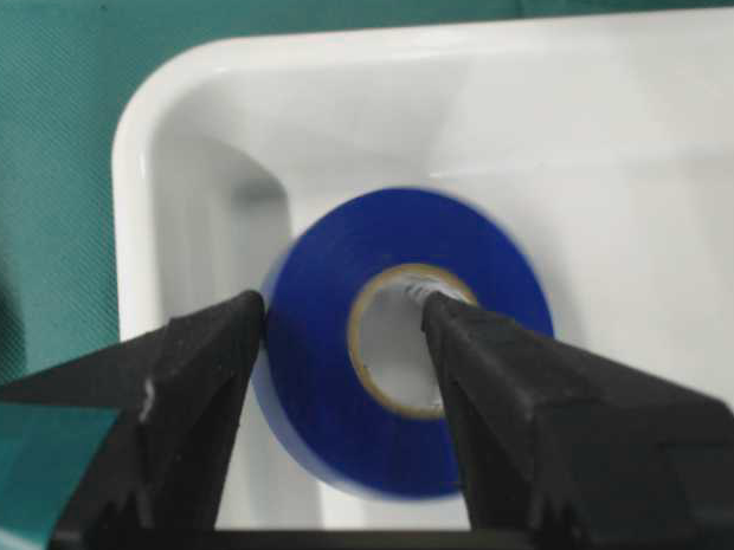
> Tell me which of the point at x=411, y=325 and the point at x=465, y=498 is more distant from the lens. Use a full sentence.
As for the point at x=411, y=325 and the point at x=465, y=498, the farther away is the point at x=411, y=325.
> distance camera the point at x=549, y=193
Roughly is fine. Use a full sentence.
From the viewpoint of this photo, the point at x=549, y=193 is 0.23 m away.
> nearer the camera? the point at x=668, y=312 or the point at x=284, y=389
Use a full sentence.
Looking at the point at x=668, y=312 and the point at x=284, y=389, the camera sits closer to the point at x=284, y=389.
